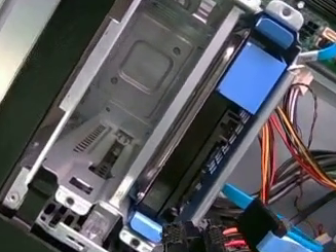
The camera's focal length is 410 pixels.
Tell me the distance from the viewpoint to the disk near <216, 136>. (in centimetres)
19.2 centimeters.
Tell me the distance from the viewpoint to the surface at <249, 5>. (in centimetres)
17.5 centimeters.
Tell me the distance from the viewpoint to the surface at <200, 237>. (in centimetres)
15.2 centimeters.
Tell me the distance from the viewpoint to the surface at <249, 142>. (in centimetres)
19.8 centimeters.
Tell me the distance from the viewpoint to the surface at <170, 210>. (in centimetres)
19.8 centimeters.
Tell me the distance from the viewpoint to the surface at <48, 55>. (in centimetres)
16.6 centimeters.
